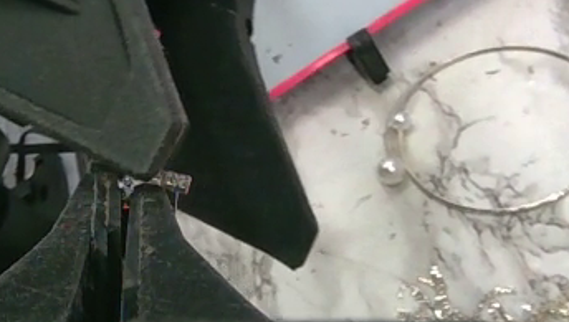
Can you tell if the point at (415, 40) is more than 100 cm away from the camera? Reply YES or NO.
NO.
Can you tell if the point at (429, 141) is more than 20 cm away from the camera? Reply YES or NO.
YES.
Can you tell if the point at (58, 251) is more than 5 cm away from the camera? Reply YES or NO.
YES.
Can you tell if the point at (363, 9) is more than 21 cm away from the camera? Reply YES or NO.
YES.
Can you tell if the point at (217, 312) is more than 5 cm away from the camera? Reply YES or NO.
YES.
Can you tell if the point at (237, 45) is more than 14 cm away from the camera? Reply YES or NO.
YES.
